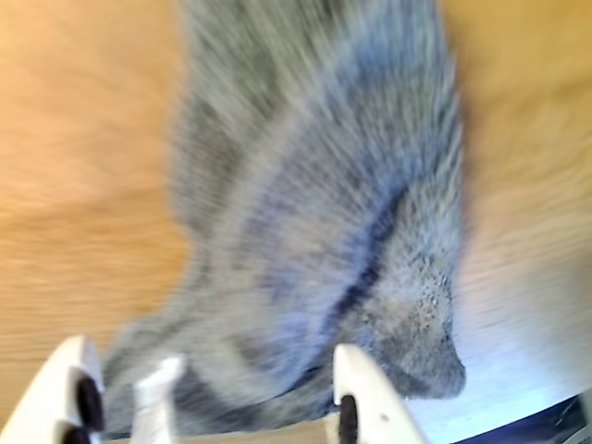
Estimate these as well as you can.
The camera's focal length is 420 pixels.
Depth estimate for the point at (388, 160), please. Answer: Roughly 11.0 cm.
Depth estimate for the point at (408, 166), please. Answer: Roughly 11.1 cm.
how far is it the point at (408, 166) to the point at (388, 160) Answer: Roughly 0.6 cm.
